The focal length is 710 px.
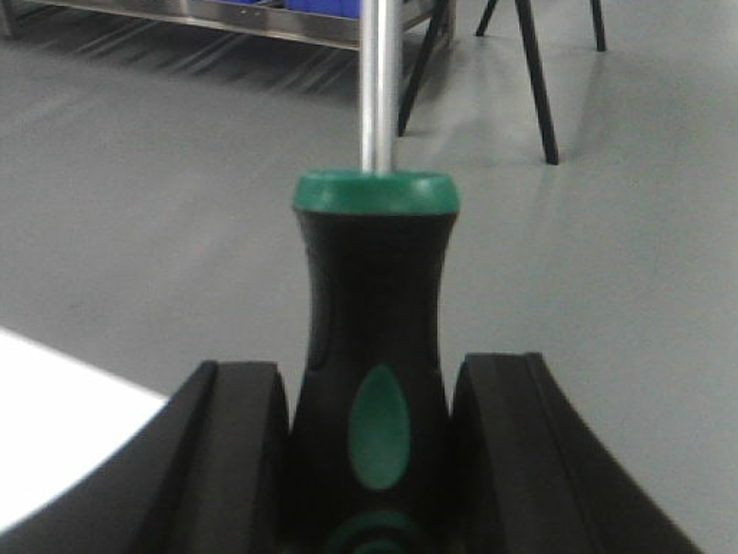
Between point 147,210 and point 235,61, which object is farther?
point 235,61

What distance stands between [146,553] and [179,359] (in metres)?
1.638

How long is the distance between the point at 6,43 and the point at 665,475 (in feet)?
10.632

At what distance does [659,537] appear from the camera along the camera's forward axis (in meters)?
0.074

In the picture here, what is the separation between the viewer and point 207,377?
103mm

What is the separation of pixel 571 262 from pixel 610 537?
1.885m

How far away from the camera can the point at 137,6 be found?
2674 mm

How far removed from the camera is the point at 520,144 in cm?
238.8

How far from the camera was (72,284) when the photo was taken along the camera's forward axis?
1861 millimetres

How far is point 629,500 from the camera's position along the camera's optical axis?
0.263 ft

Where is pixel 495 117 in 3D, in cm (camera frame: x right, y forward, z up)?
(46.0, 254.8, 58.0)

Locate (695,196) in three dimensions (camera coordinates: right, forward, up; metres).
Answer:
(0.975, 2.123, 0.242)

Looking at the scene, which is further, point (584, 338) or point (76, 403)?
point (584, 338)

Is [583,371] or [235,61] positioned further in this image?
[235,61]

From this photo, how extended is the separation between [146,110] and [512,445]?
2792 mm

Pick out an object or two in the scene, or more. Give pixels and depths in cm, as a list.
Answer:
- slim grey-shafted screwdriver (376,317): 10.3 cm

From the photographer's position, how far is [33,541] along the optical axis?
0.070 metres

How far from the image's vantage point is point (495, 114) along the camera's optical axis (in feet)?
8.429
